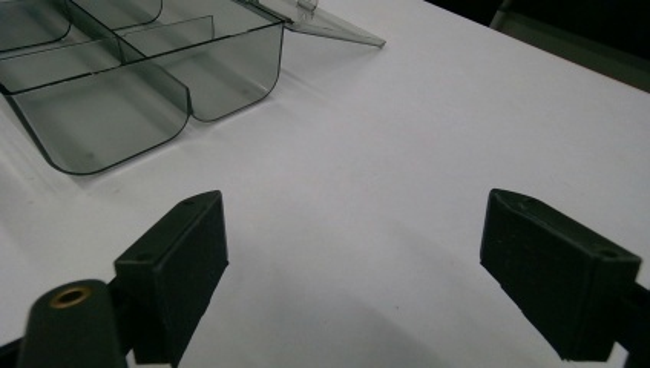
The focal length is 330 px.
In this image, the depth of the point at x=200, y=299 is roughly 7.5 cm.
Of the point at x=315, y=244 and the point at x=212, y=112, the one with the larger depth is the point at x=212, y=112.
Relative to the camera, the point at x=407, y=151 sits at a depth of 19.1 cm.
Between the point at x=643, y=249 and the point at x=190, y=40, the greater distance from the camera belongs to the point at x=190, y=40.
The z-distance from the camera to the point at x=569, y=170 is 20.5 cm.
